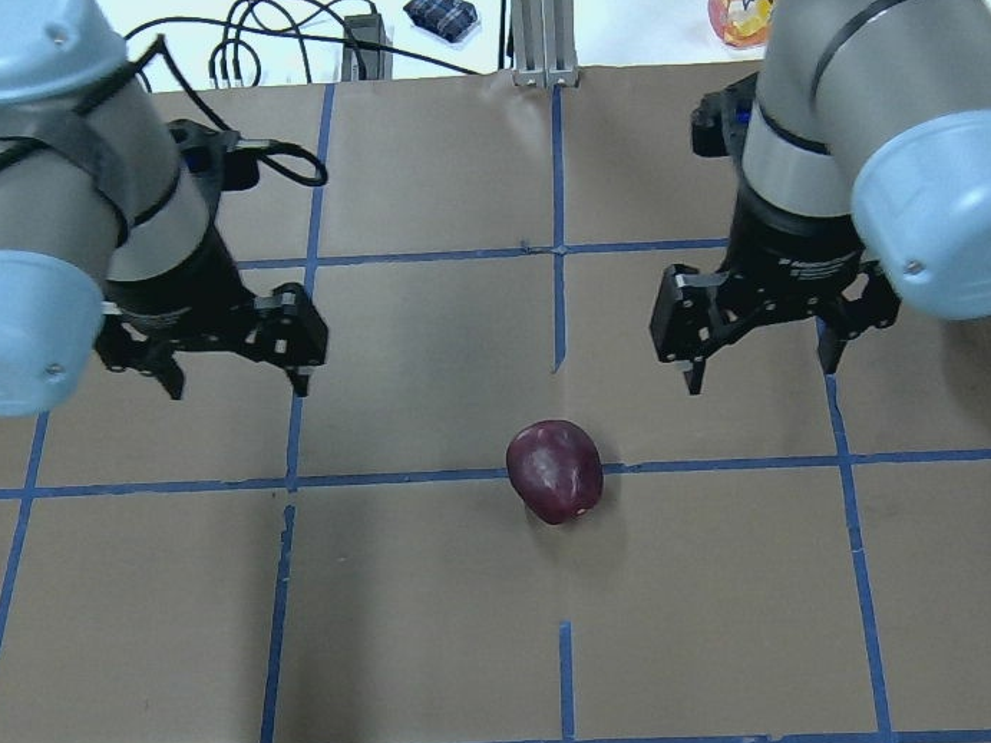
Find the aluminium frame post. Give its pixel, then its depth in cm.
(541, 3), 97.7 cm
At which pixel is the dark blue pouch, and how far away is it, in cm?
(443, 16), 120.9 cm
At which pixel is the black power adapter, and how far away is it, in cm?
(367, 50), 117.2 cm
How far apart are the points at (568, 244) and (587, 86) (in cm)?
19.7
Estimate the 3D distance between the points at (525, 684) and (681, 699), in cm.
12.5
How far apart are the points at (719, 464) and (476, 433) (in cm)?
21.7
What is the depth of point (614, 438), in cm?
89.6
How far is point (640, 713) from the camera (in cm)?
79.7
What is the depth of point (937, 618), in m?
0.813
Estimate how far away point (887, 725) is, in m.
0.778
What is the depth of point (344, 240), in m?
0.999
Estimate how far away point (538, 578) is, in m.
0.843
